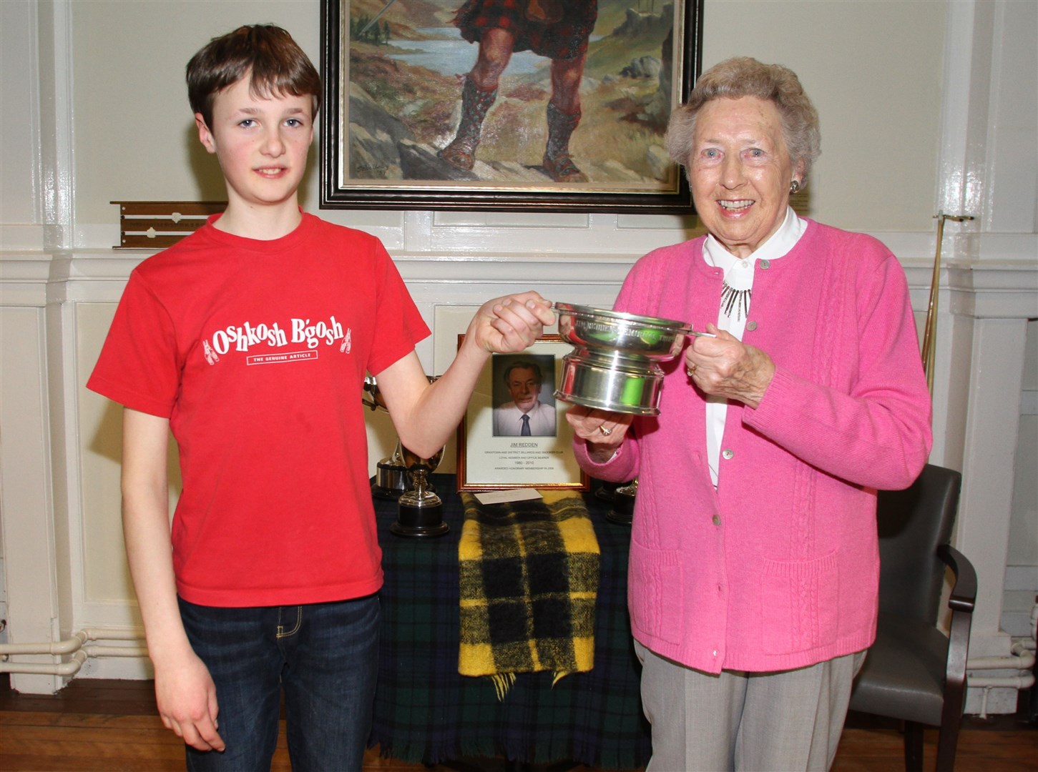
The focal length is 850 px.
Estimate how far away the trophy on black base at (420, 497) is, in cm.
230.5
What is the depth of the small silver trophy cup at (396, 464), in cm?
258.8
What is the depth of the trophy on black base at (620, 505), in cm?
245.3
